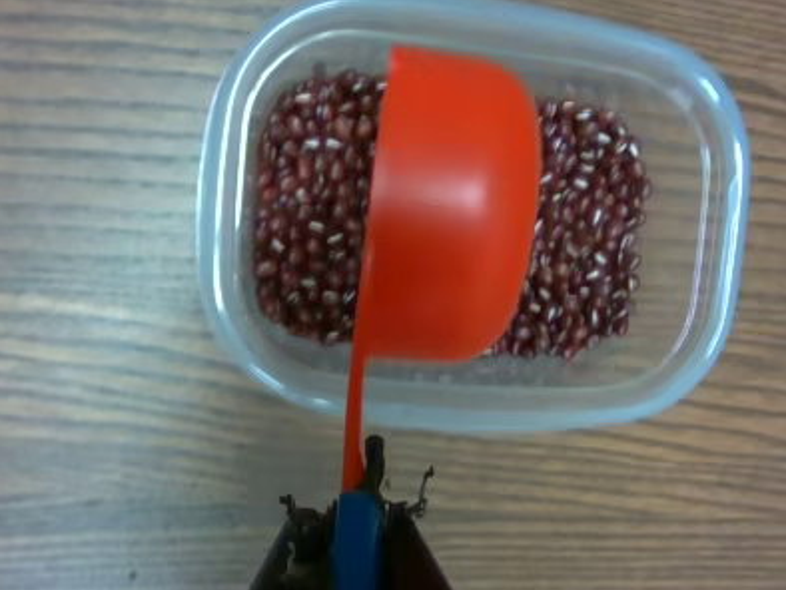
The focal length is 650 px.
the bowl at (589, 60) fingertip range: 16 cm.
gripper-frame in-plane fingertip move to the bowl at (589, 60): Right by 6 cm, then up by 6 cm.
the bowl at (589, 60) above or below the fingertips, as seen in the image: Above.
